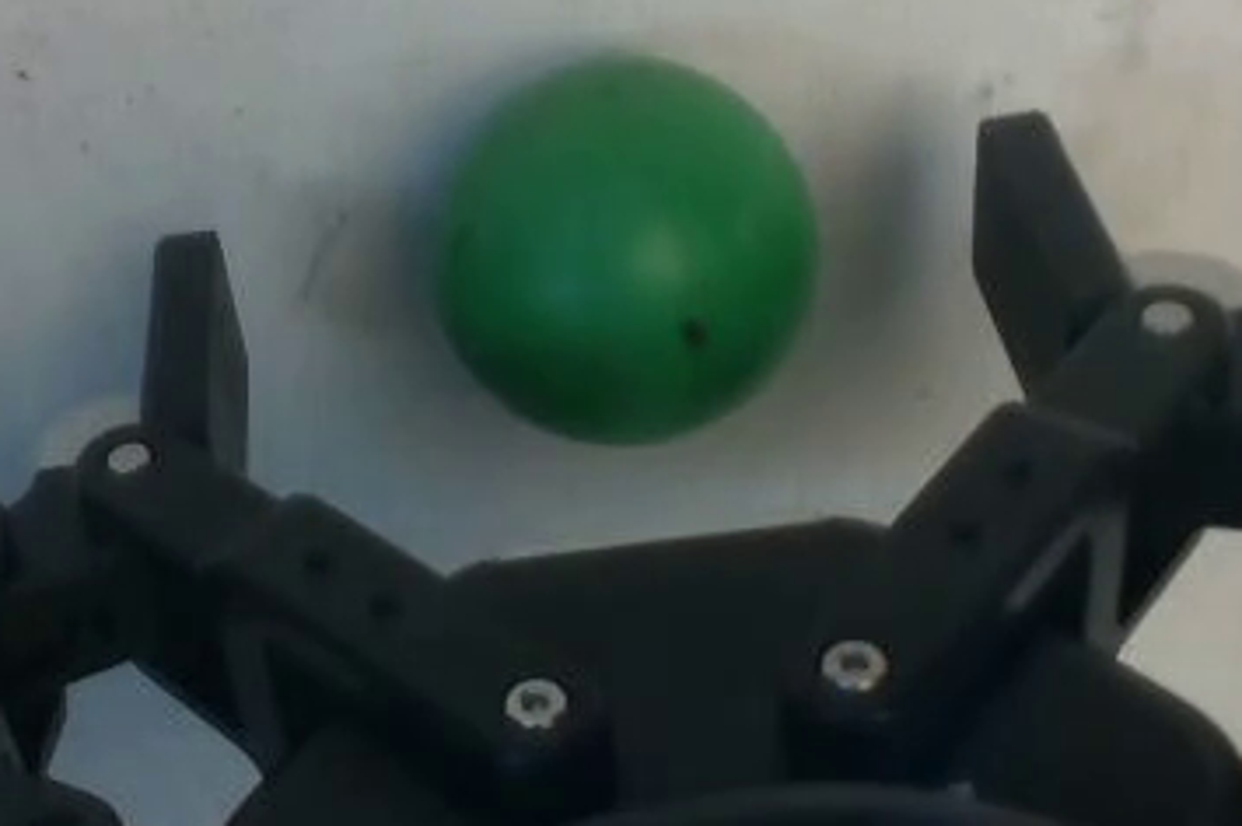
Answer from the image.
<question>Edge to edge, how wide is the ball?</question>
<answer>1.6 inches</answer>
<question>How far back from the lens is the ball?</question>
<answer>8.6 inches</answer>
